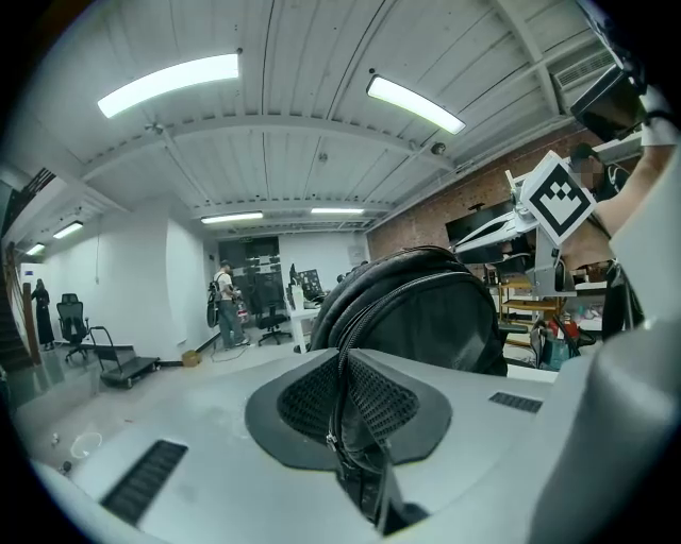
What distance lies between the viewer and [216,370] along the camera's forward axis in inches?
67.73

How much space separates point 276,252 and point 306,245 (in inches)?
34.97

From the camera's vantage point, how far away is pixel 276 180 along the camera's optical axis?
2.47m

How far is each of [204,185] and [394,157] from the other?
320.8 centimetres

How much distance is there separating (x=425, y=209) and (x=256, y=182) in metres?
3.47

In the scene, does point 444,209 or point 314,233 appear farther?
point 314,233

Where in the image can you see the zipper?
(364, 321)

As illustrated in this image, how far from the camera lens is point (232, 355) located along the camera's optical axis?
7.286 feet

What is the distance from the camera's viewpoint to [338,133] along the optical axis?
1.52 m

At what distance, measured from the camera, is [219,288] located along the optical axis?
100.59 inches

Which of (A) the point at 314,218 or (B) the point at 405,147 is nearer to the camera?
(B) the point at 405,147

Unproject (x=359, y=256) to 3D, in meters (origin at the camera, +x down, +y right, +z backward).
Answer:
(-0.457, 0.444, -4.903)

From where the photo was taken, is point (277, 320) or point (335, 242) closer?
point (277, 320)

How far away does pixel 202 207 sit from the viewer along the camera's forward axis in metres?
2.53

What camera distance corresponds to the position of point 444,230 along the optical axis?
2.92m

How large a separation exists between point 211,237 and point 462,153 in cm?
578.1

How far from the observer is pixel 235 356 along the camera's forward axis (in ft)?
7.17

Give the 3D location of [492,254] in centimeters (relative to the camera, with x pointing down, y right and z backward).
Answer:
(-2.1, 18.4, -15.9)
